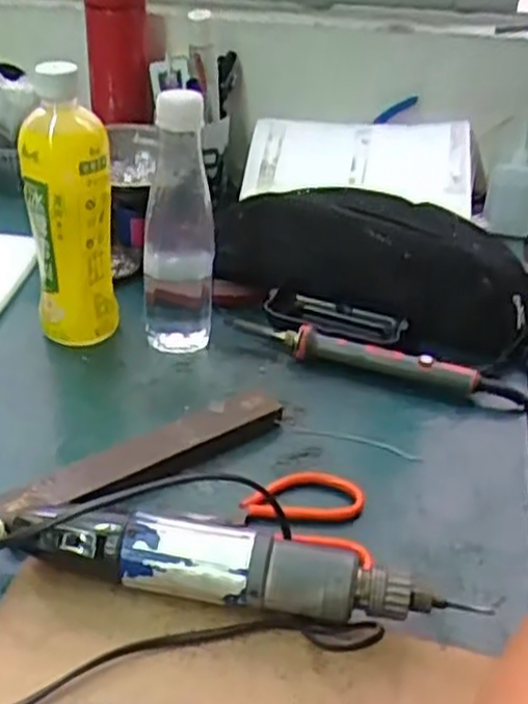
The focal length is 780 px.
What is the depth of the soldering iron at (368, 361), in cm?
58.7
